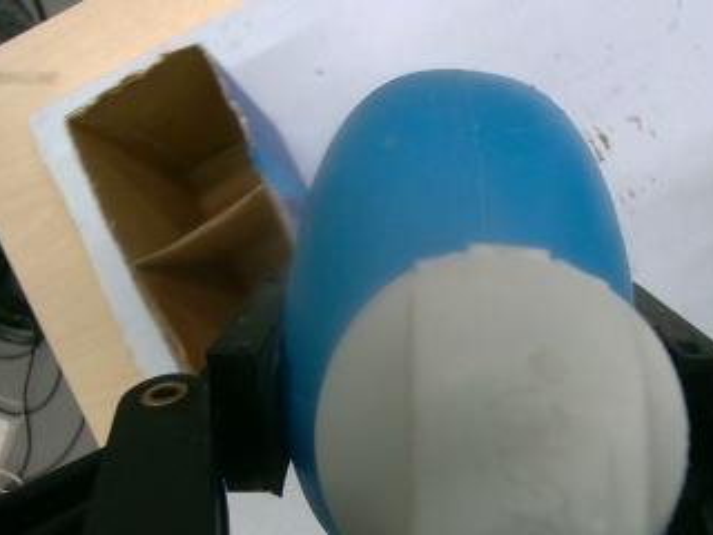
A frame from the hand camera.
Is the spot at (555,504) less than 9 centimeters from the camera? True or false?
True.
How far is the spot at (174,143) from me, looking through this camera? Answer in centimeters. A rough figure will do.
41
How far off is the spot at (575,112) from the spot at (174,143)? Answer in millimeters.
350
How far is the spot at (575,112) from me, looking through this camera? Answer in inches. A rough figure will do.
17
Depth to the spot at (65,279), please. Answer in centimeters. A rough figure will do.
51
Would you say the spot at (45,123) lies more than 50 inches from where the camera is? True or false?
False.
